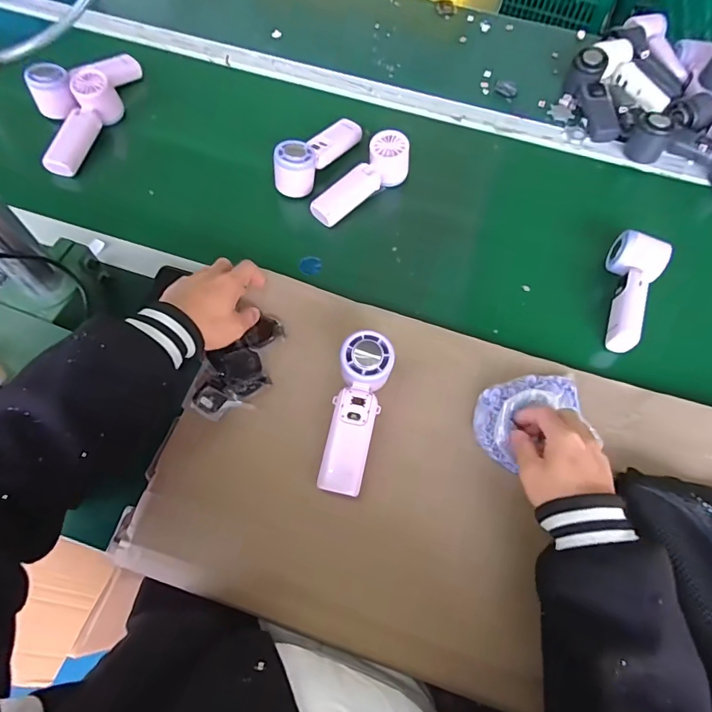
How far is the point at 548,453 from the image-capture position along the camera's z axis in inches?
16.42

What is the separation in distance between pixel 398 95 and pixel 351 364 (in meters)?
0.53

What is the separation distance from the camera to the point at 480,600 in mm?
467

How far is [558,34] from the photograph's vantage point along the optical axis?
2.796 ft

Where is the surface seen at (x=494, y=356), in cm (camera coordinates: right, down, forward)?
(16.2, 0.1, 53.3)

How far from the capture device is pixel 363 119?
29.90 inches

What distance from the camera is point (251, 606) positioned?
18.61 inches

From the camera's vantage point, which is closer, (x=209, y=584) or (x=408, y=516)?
(x=209, y=584)

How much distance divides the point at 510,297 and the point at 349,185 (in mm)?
263

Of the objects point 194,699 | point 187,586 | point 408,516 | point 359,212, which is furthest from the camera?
point 359,212

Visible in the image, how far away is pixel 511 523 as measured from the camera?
1.586ft

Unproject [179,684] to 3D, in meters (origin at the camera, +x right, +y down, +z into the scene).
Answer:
(-0.103, 0.193, 0.266)

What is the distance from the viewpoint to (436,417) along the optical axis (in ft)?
1.79

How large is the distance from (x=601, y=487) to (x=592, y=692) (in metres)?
0.15

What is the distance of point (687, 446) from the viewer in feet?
1.65

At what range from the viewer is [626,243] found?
22.76 inches

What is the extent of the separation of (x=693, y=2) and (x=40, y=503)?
158.9cm

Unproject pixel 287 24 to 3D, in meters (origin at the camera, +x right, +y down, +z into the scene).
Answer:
(-0.124, -0.603, 0.827)

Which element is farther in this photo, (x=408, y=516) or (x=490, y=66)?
(x=490, y=66)

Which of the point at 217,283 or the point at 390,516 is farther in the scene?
the point at 390,516

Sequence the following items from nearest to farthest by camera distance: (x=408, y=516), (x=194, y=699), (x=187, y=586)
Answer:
(x=194, y=699)
(x=187, y=586)
(x=408, y=516)

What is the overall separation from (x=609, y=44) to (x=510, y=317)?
0.56 metres

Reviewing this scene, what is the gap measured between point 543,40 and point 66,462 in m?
1.01
